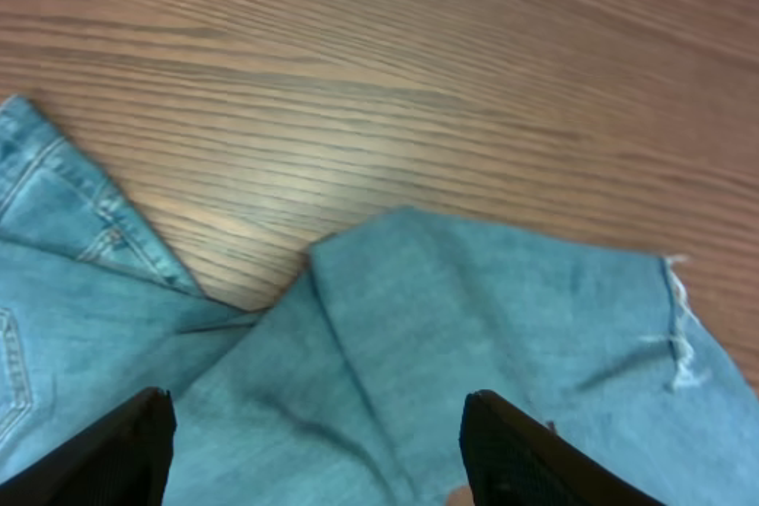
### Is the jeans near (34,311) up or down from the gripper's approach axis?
down

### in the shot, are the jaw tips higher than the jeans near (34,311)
nope

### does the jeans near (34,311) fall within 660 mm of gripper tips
yep

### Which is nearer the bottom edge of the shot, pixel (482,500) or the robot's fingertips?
pixel (482,500)

